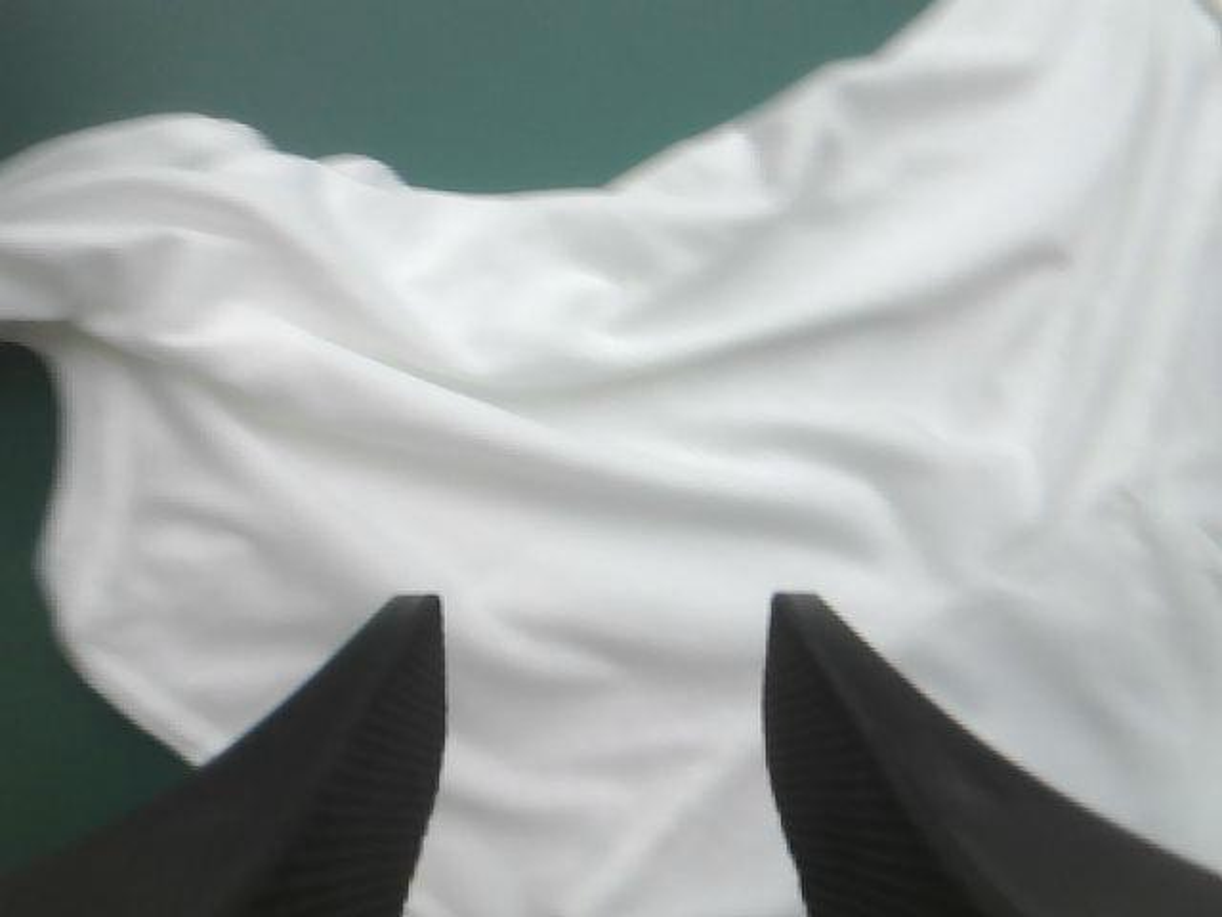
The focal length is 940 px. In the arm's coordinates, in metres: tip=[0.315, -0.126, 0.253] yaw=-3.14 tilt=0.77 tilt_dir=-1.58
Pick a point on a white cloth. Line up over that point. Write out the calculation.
White cloth: at (631, 440)
Spot straight below the gripper: (609, 750)
Error right in the image ≈ 0.010 m
Error up in the image ≈ 0.100 m
Image right, in the arm's axes = (cos(yaw), sin(yaw)) = (cos(-3.14), sin(-3.14)) = (-1.000, -0.002)
Image up, in the arm's axes = (-sin(yaw), cos(yaw)) = (0.002, -1.000)
Move = error right * image right + error up * image up = 0.010 * (-1.000, -0.002) + 0.100 * (0.002, -1.000) = (-0.010, -0.100) m
New position = tip + move = (0.315, -0.126) + (-0.010, -0.100) = (0.305, -0.226) m
Distance to move = sqrt((-0.010)^2 + (-0.100)^2) = 0.100 m
Lined up to begin with (within 0.02 m)? 0.100 >= 0.02, so no
